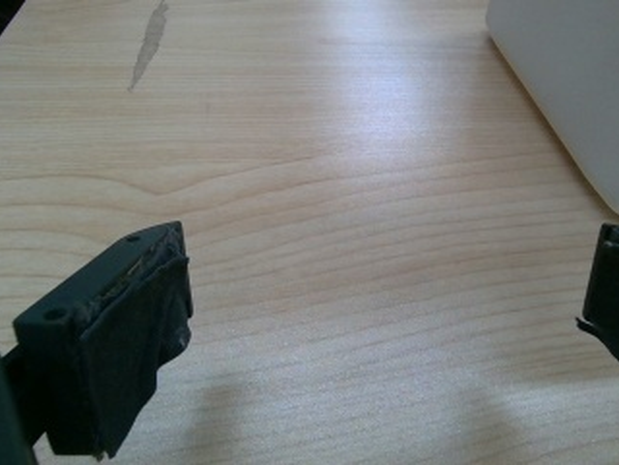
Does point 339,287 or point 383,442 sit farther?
point 339,287

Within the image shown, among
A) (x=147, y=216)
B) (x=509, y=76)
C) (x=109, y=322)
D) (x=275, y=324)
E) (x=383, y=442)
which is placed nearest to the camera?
(x=109, y=322)

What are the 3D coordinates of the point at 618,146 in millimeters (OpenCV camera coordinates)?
(108, -30, 137)

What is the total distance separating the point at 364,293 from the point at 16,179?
0.429ft

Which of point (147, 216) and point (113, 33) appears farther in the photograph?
point (113, 33)

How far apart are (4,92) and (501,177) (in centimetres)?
21.5

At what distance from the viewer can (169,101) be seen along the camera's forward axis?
0.621 feet

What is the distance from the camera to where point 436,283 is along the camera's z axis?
131mm

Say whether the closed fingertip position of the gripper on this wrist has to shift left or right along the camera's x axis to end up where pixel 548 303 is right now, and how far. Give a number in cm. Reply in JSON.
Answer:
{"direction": "right", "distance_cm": 5.6}

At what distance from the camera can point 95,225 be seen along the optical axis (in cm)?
14.4

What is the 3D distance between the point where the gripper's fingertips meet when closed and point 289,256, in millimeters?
37

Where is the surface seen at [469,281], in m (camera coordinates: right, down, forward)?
(0.051, 0.016, 0.131)

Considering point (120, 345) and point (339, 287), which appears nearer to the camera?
point (120, 345)

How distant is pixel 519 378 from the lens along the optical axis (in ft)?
0.365

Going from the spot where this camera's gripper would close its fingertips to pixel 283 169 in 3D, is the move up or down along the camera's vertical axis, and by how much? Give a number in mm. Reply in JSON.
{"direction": "up", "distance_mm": 31}

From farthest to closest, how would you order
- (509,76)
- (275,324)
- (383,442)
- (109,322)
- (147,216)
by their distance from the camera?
(509,76) → (147,216) → (275,324) → (383,442) → (109,322)

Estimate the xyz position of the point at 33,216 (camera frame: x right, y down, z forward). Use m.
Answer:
(-0.092, -0.006, 0.147)

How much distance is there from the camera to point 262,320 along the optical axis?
12.2 centimetres

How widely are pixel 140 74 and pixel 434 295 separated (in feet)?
0.550

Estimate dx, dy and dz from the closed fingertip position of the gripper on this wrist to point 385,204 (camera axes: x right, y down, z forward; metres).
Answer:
(0.009, -0.017, 0.041)

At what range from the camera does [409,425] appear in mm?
104

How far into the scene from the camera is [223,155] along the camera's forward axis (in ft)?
0.549

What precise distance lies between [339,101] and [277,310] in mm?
110

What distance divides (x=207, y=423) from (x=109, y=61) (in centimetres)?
18.1

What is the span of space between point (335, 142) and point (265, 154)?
29 millimetres

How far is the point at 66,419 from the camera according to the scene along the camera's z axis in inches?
2.46

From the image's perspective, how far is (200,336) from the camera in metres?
0.120
